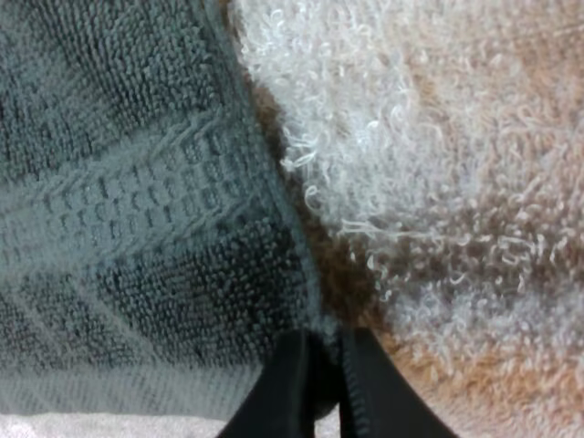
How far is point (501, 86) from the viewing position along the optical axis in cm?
11.4

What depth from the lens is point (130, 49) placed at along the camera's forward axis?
5.22 inches

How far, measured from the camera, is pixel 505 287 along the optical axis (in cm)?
12.3

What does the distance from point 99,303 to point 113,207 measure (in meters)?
0.030

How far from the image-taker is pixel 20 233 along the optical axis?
161mm

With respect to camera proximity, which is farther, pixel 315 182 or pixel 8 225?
pixel 8 225

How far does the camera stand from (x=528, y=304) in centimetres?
12.3

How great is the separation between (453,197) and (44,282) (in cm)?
11.8

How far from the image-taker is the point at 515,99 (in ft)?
0.372

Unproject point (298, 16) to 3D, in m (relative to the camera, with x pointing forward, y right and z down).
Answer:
(0.123, 0.000, -0.046)

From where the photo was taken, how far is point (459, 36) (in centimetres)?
11.2

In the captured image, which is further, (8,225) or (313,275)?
(8,225)

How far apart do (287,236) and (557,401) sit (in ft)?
0.237

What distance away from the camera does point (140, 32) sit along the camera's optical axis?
0.131 m

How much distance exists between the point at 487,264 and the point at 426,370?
0.032 meters

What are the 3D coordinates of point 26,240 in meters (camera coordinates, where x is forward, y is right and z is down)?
(0.161, -0.078, 0.004)

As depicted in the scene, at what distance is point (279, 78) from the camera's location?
0.128 metres

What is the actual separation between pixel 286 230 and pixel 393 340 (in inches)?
1.52

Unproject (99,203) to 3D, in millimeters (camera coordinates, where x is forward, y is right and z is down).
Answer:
(148, -53, -7)
